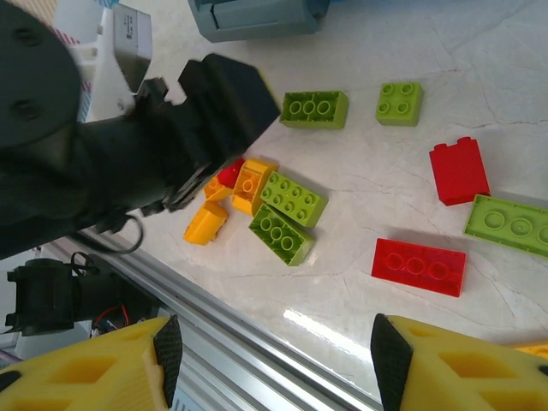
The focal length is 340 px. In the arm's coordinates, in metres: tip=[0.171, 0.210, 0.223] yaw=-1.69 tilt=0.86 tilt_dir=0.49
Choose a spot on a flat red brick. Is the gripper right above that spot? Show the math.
Flat red brick: at (419, 268)
Where the gripper would land: (424, 295)
Error right in the picture ≈ 0.003 m
Error up in the picture ≈ 0.022 m
Picture right, in the arm's axes = (cos(yaw), sin(yaw)) = (cos(-1.69), sin(-1.69)) = (-0.119, -0.993)
Picture up, in the arm's axes = (-sin(yaw), cos(yaw)) = (0.993, -0.119)
Move = error right × picture right + error up × picture up = 0.003 × (-0.119, -0.993) + 0.022 × (0.993, -0.119) = (0.021, -0.006) m
Target = tip + move = (0.171, 0.210) + (0.021, -0.006) = (0.192, 0.204) m
Length of the move = √(0.021² + (-0.006)²) = 0.022 m
Lined up (within 0.02 m)? 0.022 ≥ 0.02, so no
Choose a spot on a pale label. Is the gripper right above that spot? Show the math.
Pale label: at (124, 35)
Where the gripper would land: (424, 295)
Error right in the picture ≈ -0.120 m
Error up in the picture ≈ 0.164 m
Picture right, in the arm's axes = (cos(yaw), sin(yaw)) = (cos(-1.69), sin(-1.69)) = (-0.119, -0.993)
Picture up, in the arm's axes = (-sin(yaw), cos(yaw)) = (0.993, -0.119)
Move = error right × picture right + error up × picture up = -0.120 × (-0.119, -0.993) + 0.164 × (0.993, -0.119) = (0.177, 0.100) m
Target = tip + move = (0.171, 0.210) + (0.177, 0.100) = (0.348, 0.310) m
Length of the move = √(0.177² + 0.100²) = 0.203 m
Lined up (within 0.02 m)? 0.203 ≥ 0.02, so no
